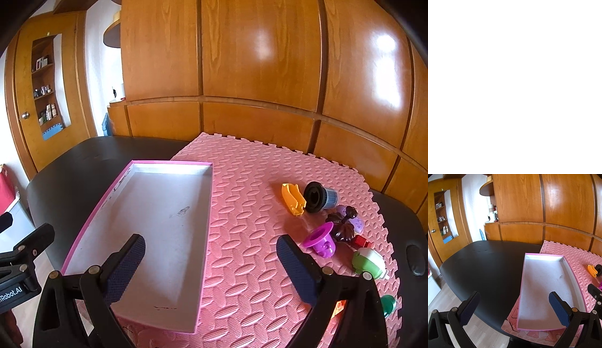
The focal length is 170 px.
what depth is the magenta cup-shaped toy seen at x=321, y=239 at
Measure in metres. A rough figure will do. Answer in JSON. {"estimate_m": 0.18}
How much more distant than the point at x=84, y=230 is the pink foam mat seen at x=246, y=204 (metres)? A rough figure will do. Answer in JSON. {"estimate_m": 0.10}
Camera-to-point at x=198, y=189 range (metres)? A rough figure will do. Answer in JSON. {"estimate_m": 0.31}
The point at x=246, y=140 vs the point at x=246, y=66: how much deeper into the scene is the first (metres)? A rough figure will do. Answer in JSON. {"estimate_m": 0.13}
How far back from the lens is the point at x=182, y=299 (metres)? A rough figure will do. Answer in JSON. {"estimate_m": 0.16}
